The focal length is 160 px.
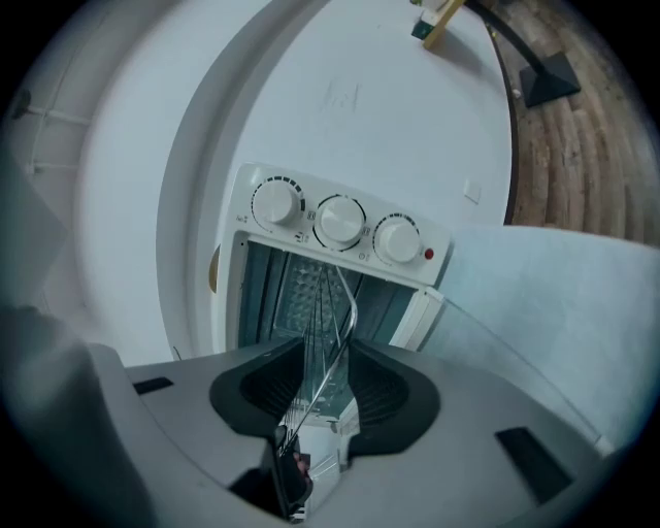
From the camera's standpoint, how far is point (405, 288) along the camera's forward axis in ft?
0.556

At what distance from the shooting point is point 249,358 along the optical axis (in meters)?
0.067

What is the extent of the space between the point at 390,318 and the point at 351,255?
4.02 inches

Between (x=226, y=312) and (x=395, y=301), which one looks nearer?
(x=226, y=312)

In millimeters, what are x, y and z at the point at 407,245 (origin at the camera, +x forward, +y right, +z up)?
(127, 68, 15)

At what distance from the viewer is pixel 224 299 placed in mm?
139

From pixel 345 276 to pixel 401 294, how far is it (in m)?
0.071

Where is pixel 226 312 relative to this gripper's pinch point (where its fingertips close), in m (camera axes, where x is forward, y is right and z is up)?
(0.036, -0.102, 0.001)

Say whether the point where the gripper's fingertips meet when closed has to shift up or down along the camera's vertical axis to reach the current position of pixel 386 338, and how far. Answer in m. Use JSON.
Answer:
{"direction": "down", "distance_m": 0.046}

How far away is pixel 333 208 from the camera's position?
11.6 cm

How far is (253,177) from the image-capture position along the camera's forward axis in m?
0.117

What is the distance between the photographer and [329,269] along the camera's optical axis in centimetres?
16.6

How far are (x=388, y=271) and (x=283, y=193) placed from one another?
0.118 m

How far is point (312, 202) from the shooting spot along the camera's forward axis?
127mm

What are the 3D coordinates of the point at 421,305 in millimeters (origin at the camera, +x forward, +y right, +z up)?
(157, 103, -48)

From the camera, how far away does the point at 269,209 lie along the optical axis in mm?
112

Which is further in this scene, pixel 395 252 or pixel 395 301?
pixel 395 301

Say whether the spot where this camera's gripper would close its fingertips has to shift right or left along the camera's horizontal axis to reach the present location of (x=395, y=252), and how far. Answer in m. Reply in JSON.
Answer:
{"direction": "right", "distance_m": 0.063}

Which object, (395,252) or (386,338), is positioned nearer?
(395,252)

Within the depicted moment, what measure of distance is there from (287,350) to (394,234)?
11.7 cm

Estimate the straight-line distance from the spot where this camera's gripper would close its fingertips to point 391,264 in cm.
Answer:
9.3

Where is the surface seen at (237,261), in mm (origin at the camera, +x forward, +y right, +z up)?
(139, -89, 2)

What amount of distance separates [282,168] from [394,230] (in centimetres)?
10.9

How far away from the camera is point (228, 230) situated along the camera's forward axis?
125 mm

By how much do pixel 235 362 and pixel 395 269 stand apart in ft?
0.479
